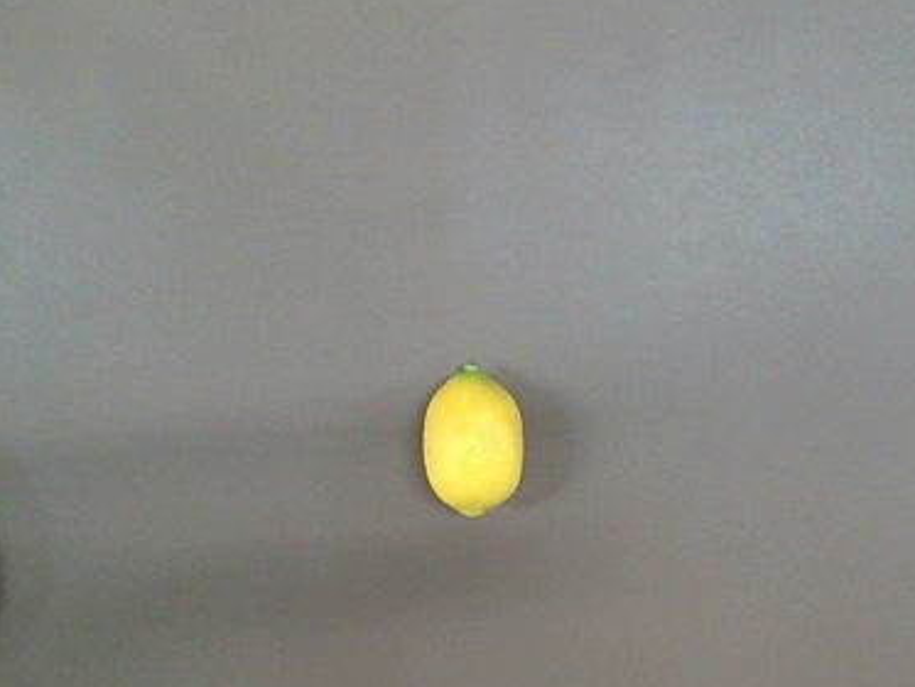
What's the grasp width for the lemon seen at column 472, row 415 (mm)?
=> It measures about 59 mm.
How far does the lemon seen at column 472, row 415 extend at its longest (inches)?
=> Looks like 3.6 in.
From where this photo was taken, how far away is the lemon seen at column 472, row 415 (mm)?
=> I'd estimate 559 mm.
